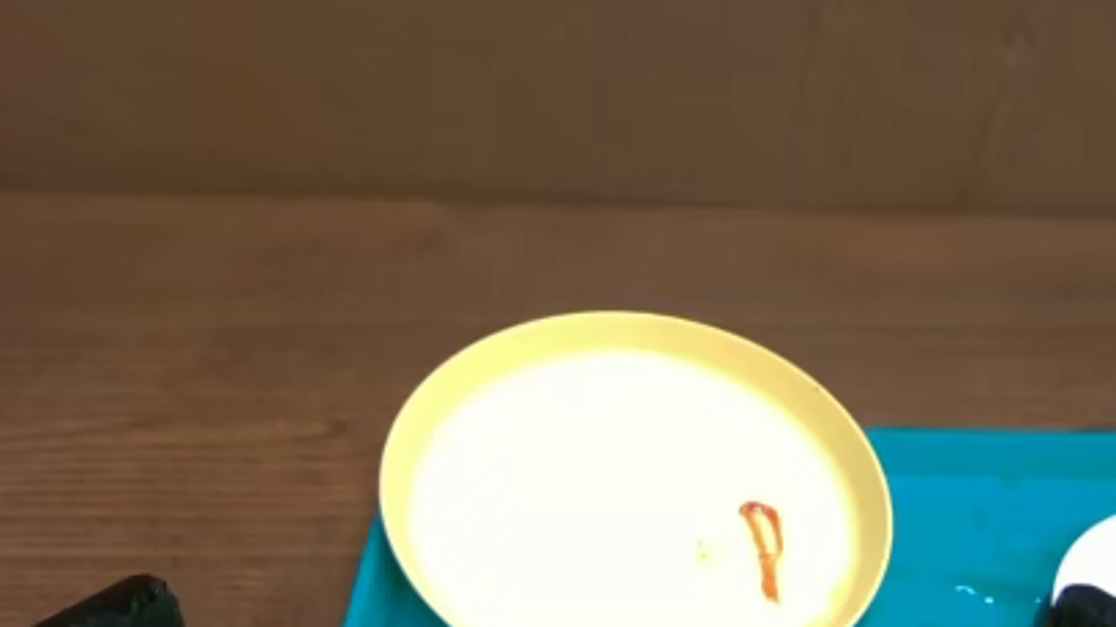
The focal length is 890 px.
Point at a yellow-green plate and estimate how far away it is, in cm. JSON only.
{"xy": [637, 508], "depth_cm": 34.1}
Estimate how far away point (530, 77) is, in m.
0.573
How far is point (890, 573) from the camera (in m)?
0.328
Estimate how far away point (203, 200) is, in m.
0.589
